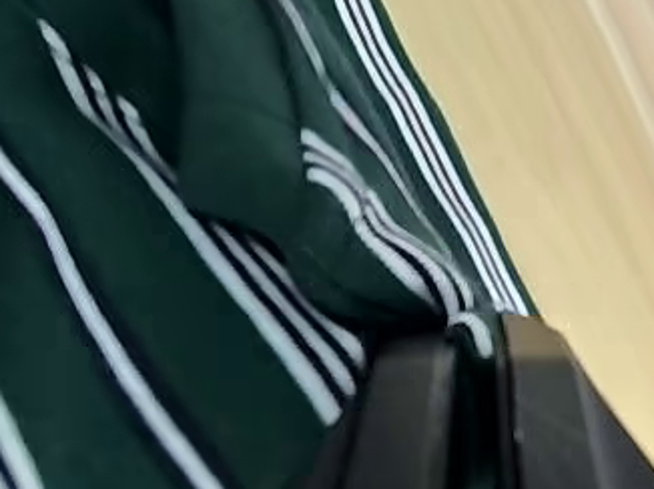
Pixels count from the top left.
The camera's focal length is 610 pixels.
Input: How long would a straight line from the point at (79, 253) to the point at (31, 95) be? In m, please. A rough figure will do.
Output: Roughly 0.03m.
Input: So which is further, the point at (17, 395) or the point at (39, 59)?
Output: My answer is the point at (39, 59).
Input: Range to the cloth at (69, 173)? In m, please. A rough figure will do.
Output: 0.11m or so.
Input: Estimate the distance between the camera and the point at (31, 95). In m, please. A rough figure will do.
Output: The depth is 0.11m.
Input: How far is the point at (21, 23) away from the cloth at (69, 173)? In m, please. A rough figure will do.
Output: approx 0.03m
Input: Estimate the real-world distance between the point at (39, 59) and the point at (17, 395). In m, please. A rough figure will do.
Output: The distance is about 0.06m.
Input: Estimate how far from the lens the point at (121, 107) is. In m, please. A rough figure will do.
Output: Around 0.12m.
